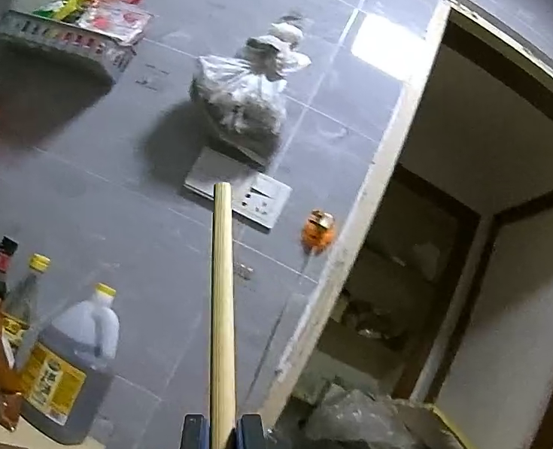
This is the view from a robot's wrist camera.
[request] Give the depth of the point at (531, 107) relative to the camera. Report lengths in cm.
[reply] Roughly 152.2cm from the viewpoint.
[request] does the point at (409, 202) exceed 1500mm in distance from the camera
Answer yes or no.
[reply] Yes
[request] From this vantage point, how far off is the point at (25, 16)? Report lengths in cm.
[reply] It's roughly 71.6cm from the lens.
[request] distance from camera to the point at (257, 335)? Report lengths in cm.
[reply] 77.4cm from the camera.
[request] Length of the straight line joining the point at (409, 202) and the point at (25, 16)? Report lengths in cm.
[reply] approx 197.2cm
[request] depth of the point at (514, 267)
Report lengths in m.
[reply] The point at (514, 267) sits about 1.803m away.
